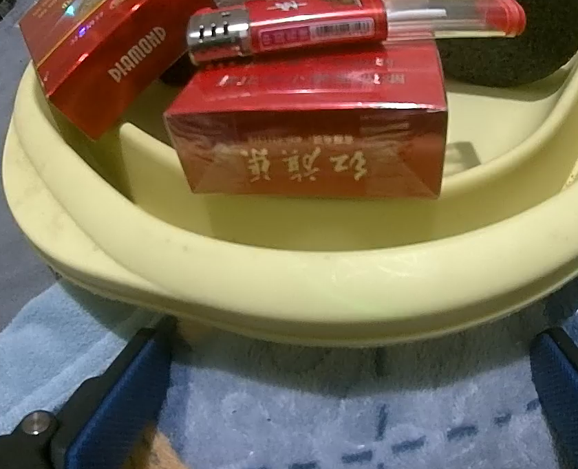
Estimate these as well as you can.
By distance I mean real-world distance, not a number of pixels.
The distance separating the spot at (388,172) and the spot at (265,20) is roughly 4 cm.
The direct distance between the spot at (201,183) and the spot at (312,80) works out to 3 cm.
A string stretched from the spot at (219,133) to the spot at (545,62) would measure 12 cm.
The spot at (545,62) has a depth from the camera of 12 cm.
From the viewpoint of this photo, the spot at (312,80) is 8 cm away.
From the viewpoint of this photo, the spot at (265,20) is 8 cm away.
The range from the camera to the spot at (278,367) is 10 cm.
The camera sees the spot at (201,183) at a depth of 9 cm.
